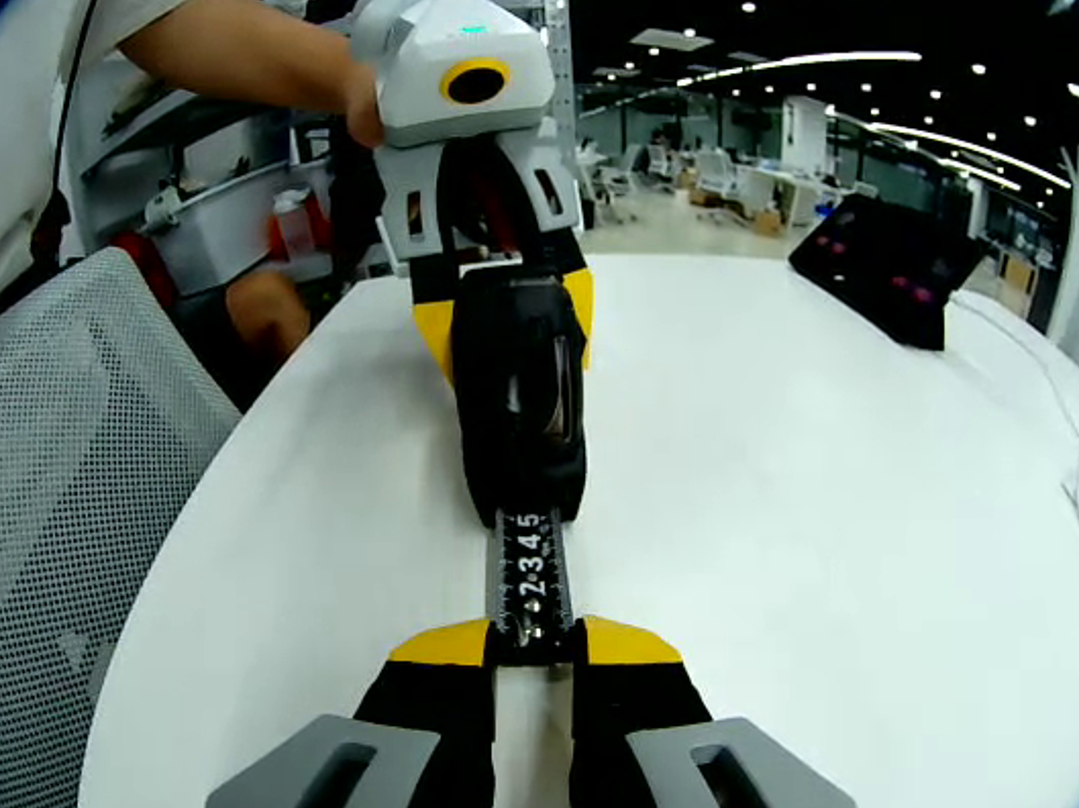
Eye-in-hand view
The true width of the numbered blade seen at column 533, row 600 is 2 centimetres.
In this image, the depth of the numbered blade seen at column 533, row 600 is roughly 12 centimetres.
